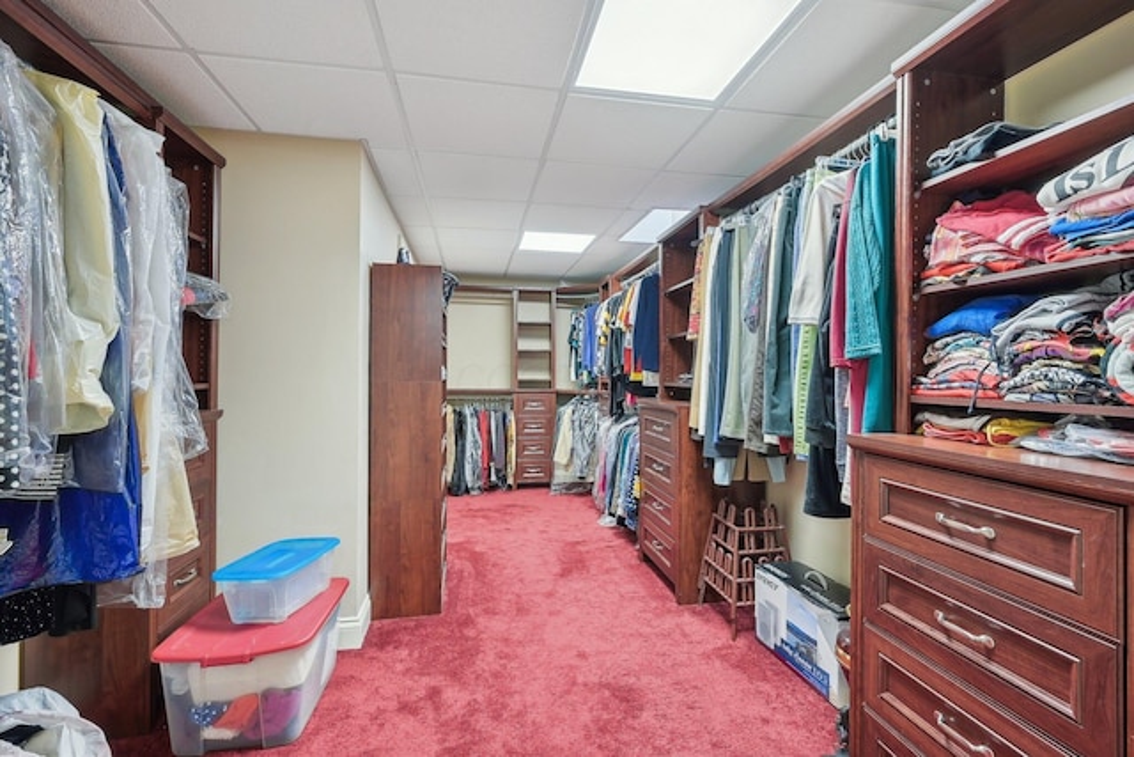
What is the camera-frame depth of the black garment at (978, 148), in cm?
111.0
